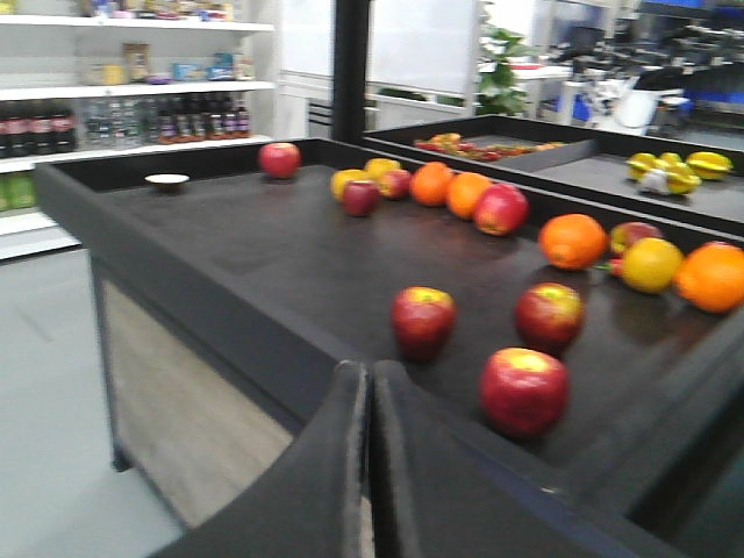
**the deep-red apple at (523, 380), width
(A) 1.6 cm
(B) 3.5 cm
(C) 7.5 cm**
C

**camera to the deep-red apple at (523, 380) distance pls
(A) 26.7 cm
(B) 14.1 cm
(C) 50.4 cm**
C

